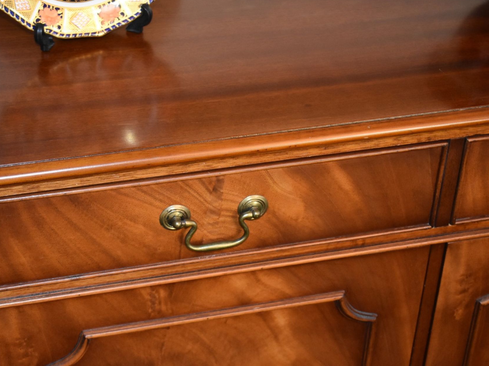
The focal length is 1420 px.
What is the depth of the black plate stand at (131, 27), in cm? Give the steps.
Endpoints: (34, 38), (152, 17)
Actual size ≈ 12.9 cm
Size in the image = √((152 - 34)² + (38 - 17)²) = 120 px
Distance from the camera = focal length × actual size / size in the image = 1420 × 12.9 / 120 = 152.7 cm
